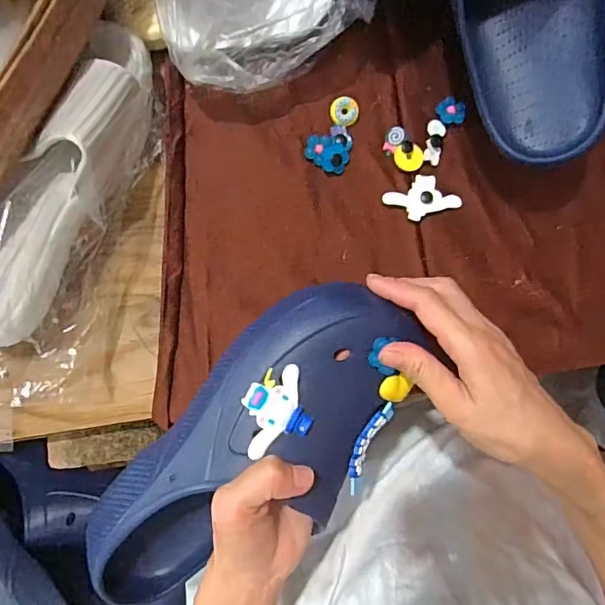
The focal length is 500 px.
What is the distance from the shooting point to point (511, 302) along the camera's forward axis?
1.362ft

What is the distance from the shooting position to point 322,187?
43.1 centimetres

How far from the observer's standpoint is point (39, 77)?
0.340 m

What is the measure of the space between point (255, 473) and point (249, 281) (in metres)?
0.190

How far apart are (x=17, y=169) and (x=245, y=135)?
0.594 ft

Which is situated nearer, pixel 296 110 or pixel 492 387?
pixel 492 387

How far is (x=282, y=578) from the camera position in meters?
0.308

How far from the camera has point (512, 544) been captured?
0.419 meters

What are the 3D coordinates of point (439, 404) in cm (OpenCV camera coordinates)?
(8.3, 6.2, 30.7)

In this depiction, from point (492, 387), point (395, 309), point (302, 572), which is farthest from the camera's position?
point (302, 572)

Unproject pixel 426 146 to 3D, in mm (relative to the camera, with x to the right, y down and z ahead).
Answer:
(107, -134, 432)

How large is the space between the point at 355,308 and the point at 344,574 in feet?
0.733

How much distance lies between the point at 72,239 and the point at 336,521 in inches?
13.17

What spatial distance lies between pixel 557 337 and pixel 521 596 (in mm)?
204

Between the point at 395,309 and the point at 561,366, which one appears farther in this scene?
the point at 561,366

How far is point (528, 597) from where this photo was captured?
1.283 feet

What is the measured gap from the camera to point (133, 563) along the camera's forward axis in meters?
0.355

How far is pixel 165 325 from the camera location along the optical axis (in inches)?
16.00

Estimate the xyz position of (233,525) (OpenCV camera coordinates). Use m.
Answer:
(-0.036, 0.118, 0.266)

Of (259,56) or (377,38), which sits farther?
(377,38)

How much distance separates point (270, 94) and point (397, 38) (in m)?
0.127

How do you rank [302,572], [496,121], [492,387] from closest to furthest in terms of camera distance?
[492,387] < [496,121] < [302,572]

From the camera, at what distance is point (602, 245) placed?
42.7cm
